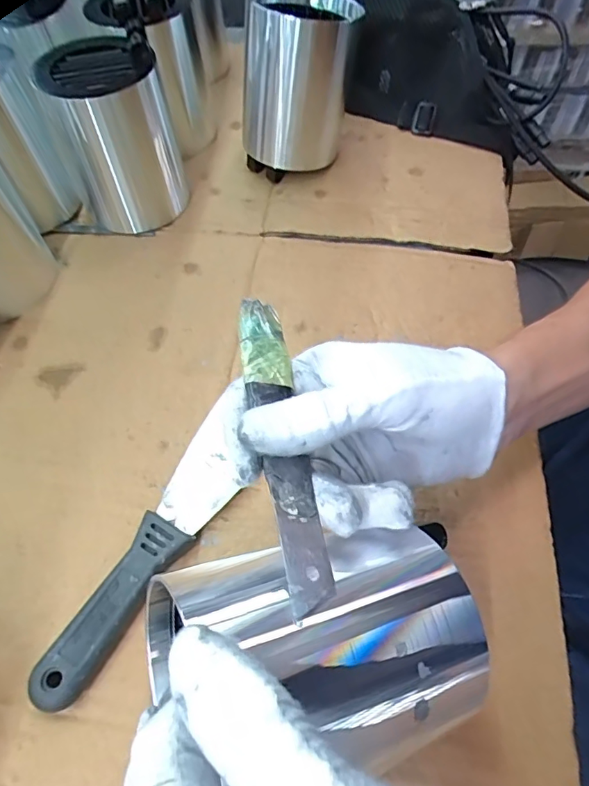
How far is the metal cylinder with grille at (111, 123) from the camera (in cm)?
37.4
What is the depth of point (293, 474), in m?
0.20
